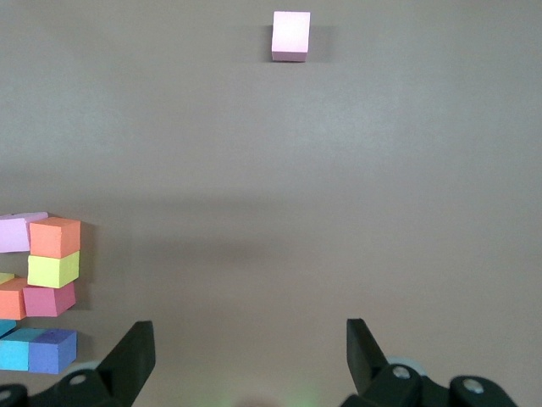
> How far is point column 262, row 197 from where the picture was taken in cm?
About 63.4 cm
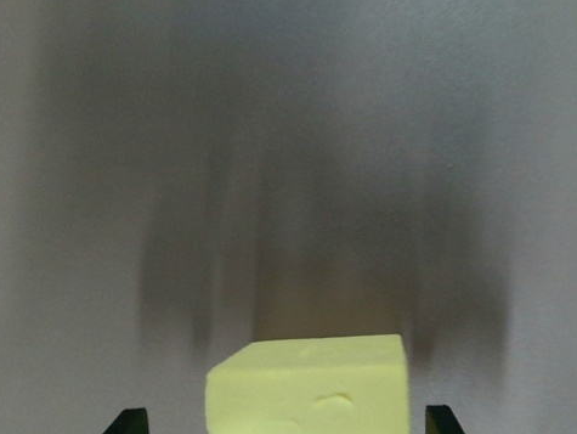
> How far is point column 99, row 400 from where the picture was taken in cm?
About 21.0 cm
